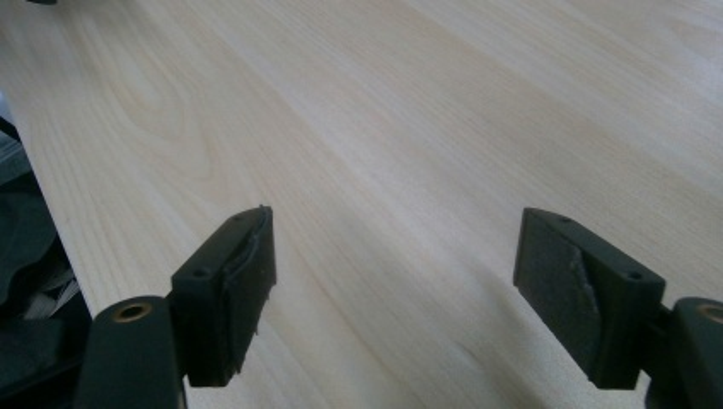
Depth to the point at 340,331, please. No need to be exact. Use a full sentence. In this image, the depth of the point at 340,331 is roughly 12 centimeters.
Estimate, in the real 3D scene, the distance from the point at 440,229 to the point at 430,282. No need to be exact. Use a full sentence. In the real scene, the point at 440,229 and the point at 430,282 are separated by 2 centimeters, point to point.
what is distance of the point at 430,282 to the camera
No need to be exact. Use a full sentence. The point at 430,282 has a depth from the camera of 12 centimeters.
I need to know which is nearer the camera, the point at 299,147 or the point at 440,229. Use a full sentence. Weighing the point at 299,147 against the point at 440,229 for camera distance, the nearer is the point at 440,229.
